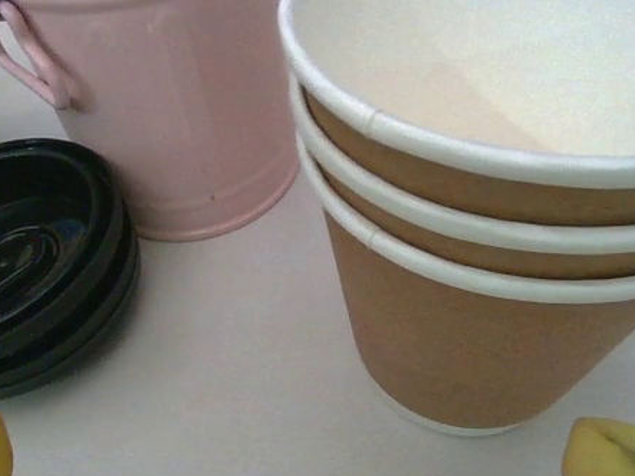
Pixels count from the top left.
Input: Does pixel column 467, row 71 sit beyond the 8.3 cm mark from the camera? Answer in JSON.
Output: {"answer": true}
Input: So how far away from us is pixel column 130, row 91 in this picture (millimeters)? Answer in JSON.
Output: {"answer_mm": 168}
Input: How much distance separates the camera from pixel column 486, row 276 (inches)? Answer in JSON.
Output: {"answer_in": 3.5}
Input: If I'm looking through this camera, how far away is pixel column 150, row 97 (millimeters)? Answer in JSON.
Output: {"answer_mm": 171}
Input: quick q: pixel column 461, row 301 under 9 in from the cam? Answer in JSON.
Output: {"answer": true}
